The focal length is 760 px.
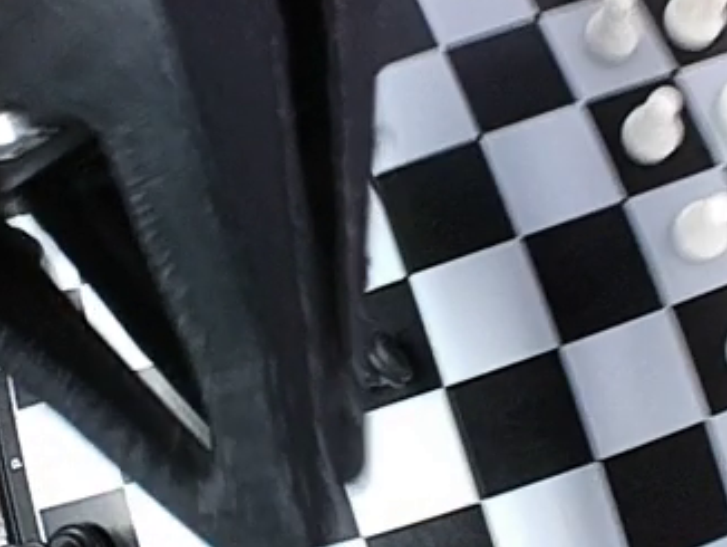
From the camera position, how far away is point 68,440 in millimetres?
213

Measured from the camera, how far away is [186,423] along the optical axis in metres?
0.095

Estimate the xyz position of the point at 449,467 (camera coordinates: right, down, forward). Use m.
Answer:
(0.023, 0.050, 0.194)

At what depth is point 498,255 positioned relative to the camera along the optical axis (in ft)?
0.672

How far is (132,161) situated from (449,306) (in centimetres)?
14.7

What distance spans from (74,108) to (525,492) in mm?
160

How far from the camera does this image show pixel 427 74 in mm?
221

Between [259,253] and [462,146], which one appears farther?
[462,146]

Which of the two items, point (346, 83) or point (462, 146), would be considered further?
point (462, 146)

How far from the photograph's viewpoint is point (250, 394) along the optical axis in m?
0.080

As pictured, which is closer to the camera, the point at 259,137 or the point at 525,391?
the point at 259,137

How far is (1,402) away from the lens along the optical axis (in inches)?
8.67

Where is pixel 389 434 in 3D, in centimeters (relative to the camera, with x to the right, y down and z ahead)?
(0.7, 4.2, 19.8)

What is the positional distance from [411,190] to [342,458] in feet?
0.412

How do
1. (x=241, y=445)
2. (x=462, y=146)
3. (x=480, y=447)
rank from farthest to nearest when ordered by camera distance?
(x=462, y=146), (x=480, y=447), (x=241, y=445)

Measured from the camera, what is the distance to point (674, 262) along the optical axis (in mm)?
196

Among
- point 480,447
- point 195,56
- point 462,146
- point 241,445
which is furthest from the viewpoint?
point 462,146

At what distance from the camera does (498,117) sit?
0.214m

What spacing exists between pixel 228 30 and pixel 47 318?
0.047 meters

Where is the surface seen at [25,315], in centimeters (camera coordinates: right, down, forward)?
(-4.2, 0.5, 8.9)

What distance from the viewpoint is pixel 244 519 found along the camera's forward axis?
9.0 cm

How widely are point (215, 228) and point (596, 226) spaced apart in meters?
0.154

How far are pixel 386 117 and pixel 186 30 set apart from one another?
0.541 feet
